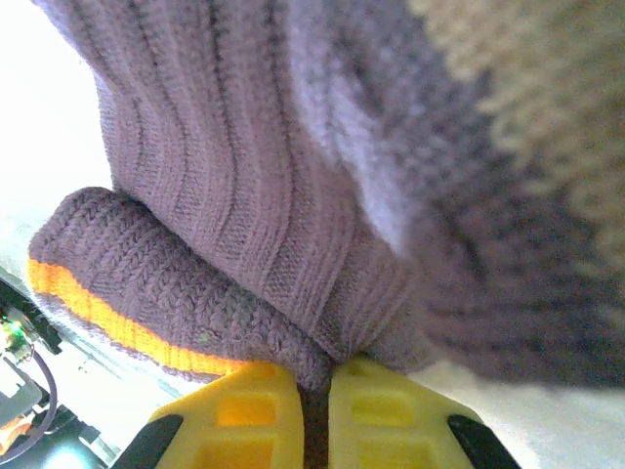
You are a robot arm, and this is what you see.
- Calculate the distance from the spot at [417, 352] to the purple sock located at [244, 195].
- roughly 4.5 centimetres
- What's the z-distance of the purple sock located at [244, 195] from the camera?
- 6.5 centimetres or so.
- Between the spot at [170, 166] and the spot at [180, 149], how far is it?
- 0.5 centimetres or so.
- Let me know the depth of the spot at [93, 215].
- Roughly 7.9 centimetres.
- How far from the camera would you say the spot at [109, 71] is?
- The depth is 6.2 centimetres.
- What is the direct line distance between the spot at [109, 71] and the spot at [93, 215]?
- 3.1 centimetres
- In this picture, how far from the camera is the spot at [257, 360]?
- The depth is 7.8 centimetres.
